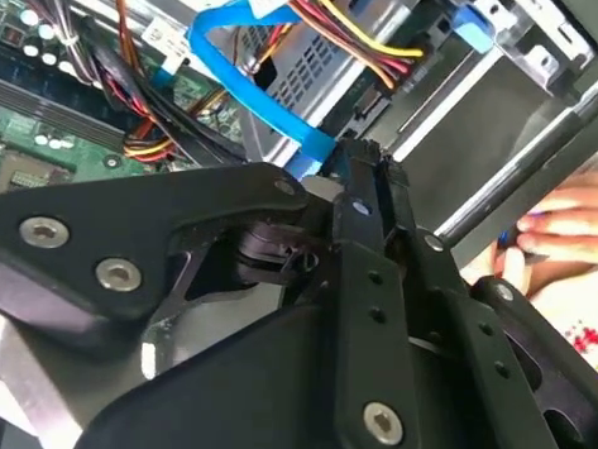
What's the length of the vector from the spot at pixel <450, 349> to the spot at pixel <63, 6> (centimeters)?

Roughly 20.3 centimetres in a straight line.

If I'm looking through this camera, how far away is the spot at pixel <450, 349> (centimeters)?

It's 8.9 centimetres away.

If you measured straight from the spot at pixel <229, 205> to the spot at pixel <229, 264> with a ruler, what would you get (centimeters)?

Just about 1.6 centimetres.

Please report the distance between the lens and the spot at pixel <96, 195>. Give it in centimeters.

Approximately 8.2 centimetres.

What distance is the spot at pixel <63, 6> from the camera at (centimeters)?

Around 20.6 centimetres.

